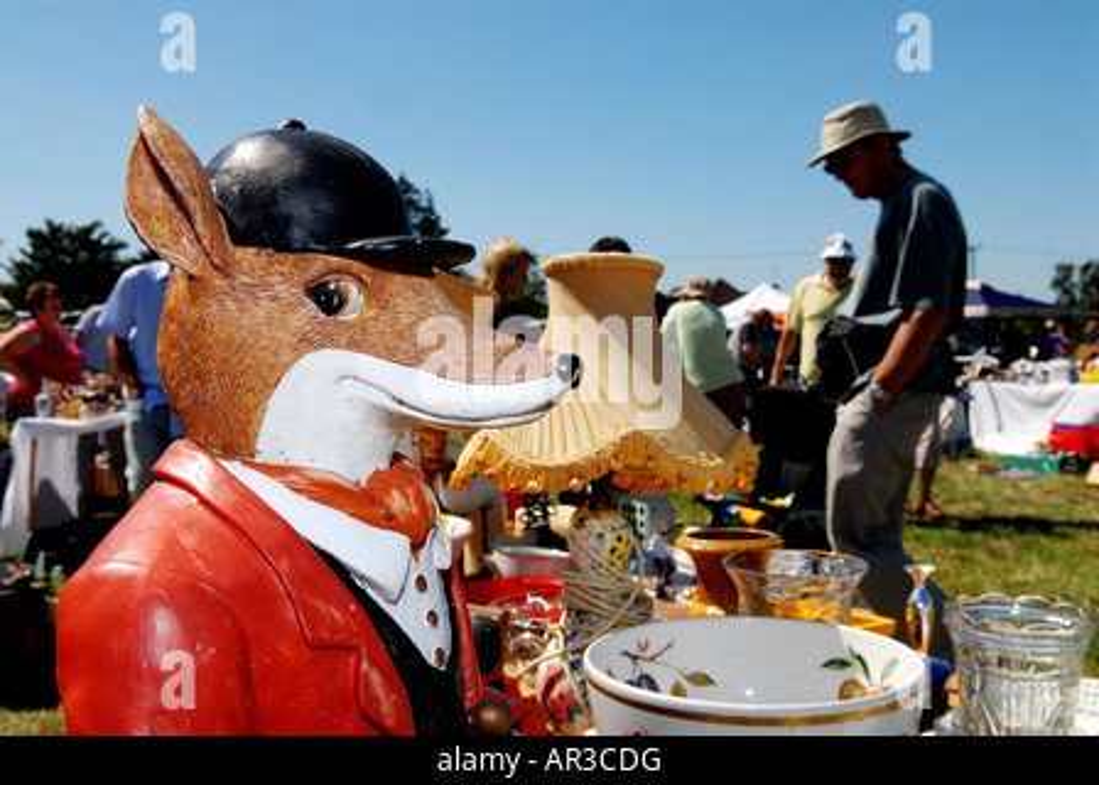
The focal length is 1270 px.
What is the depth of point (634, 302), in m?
1.257
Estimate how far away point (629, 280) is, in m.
1.251
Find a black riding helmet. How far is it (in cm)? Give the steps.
Location: (320, 199)
Opposite edges: (209, 163), (472, 256)
Span in the image = sqrt((472 - 209)^2 + (256 - 163)^2) = 279 px
True span: about 20.2 cm
Distance from the camera = focal length * true span / span in the image = 1270 * 20.2 / 279 = 91.9 cm
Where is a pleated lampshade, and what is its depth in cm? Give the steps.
Location: (614, 398)
Opposite edges: (567, 256), (643, 491)
Span in the image = sqrt((643 - 567)^2 + (491 - 256)^2) = 247 px
True span: about 23.8 cm
Distance from the camera = focal length * true span / span in the image = 1270 * 23.8 / 247 = 122.4 cm
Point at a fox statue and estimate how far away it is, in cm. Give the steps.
Location: (293, 457)
Opposite edges: (263, 732), (322, 133)
Span in the image = sqrt((322 - 263)^2 + (732 - 133)^2) = 602 px
True span: about 43.2 cm
Distance from the camera = focal length * true span / span in the image = 1270 * 43.2 / 602 = 91.1 cm
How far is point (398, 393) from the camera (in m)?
0.922
